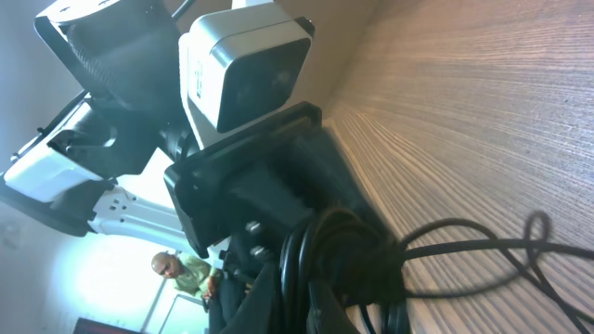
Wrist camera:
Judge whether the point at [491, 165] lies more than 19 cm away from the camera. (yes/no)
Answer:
yes
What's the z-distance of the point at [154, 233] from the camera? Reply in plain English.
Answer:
Relative to the camera, the point at [154, 233] sits at a depth of 40.8 cm.
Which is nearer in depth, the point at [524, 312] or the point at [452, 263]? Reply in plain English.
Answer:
Comparing the point at [524, 312] and the point at [452, 263], the smaller distance from the camera belongs to the point at [524, 312].
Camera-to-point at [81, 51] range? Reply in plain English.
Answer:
In camera coordinates, the point at [81, 51] has a depth of 16.1 cm.
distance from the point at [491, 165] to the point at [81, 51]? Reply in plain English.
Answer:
The vector from the point at [491, 165] to the point at [81, 51] has a length of 33.3 cm.
